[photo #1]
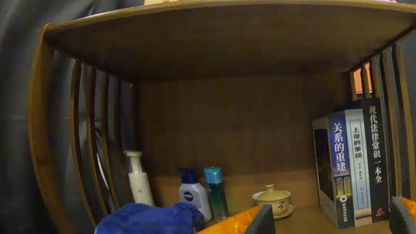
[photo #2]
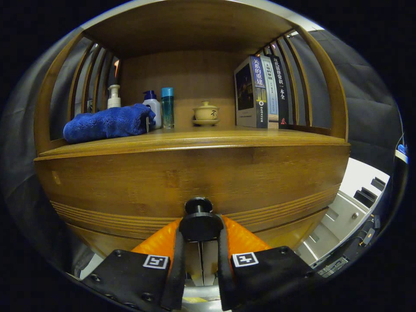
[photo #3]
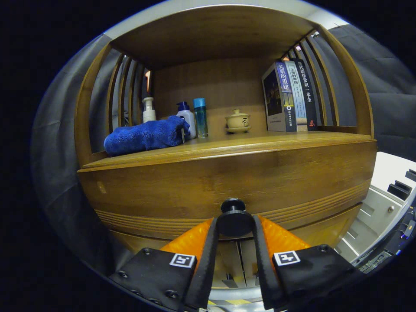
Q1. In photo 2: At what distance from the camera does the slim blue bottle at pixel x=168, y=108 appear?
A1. Somewhere near 0.388 m.

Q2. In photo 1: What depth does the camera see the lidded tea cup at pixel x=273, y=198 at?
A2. Roughly 0.488 m from the viewpoint.

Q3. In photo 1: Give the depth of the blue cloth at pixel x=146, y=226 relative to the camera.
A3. The depth is 0.394 m.

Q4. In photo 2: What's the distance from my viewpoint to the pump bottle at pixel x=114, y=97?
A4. It's about 0.340 m away.

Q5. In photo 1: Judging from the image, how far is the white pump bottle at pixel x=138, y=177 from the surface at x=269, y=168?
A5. 0.311 m or so.

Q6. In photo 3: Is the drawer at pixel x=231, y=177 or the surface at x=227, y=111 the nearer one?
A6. The drawer at pixel x=231, y=177.

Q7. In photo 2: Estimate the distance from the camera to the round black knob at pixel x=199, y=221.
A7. Around 0.113 m.

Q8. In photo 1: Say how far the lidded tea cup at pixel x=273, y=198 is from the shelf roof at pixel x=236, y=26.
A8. 0.379 m or so.

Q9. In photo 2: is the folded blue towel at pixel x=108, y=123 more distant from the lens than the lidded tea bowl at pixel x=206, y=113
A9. No.

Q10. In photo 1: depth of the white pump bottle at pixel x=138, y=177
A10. 0.550 m from the camera.

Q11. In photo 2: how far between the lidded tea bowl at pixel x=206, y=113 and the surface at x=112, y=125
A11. My estimate is 0.271 m.

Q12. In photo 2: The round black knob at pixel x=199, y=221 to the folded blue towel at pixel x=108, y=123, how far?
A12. About 0.213 m, straight-line.

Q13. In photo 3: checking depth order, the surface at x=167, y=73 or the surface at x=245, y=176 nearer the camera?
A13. The surface at x=245, y=176 is closer.

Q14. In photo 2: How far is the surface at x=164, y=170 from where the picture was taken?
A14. 0.136 m, roughly.

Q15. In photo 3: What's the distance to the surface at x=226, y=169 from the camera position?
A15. About 0.154 m.

